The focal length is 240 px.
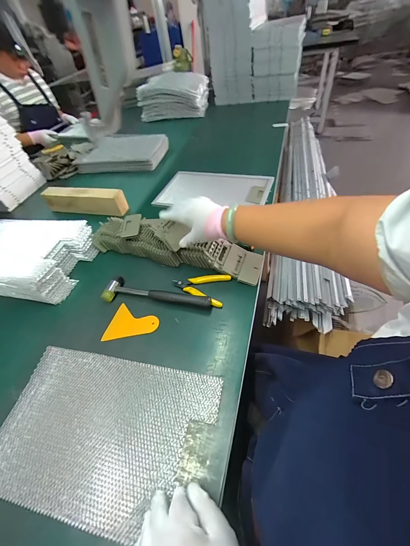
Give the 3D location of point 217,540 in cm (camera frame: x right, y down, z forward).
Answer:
(1.2, 26.0, 23.3)

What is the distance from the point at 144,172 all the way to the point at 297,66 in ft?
2.97

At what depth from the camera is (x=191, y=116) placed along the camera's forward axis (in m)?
1.27

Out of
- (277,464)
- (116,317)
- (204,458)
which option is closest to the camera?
(277,464)

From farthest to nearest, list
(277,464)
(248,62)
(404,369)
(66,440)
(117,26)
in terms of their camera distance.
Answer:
(248,62), (66,440), (277,464), (117,26), (404,369)

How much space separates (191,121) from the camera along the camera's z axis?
1306 mm

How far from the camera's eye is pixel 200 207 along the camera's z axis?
47.8cm

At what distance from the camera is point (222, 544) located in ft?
0.76

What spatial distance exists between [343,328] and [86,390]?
663 millimetres

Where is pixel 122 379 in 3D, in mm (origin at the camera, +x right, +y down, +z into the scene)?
(-137, 179, 402)

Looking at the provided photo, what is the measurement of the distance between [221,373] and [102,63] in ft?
1.48

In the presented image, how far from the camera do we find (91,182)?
92.6 centimetres

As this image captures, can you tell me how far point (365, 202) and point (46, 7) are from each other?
45.0cm

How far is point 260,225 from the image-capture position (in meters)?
0.39

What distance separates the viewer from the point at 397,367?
0.18m

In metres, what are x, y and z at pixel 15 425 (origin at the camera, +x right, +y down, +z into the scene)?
(-0.304, 0.245, 0.385)

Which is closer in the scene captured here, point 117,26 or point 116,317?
point 117,26

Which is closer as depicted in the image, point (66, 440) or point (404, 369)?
point (404, 369)

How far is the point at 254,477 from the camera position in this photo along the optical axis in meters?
0.30

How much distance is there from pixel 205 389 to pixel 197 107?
132.4cm

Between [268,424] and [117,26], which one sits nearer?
[117,26]

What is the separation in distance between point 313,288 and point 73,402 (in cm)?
54.0

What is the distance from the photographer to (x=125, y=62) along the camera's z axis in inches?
10.80
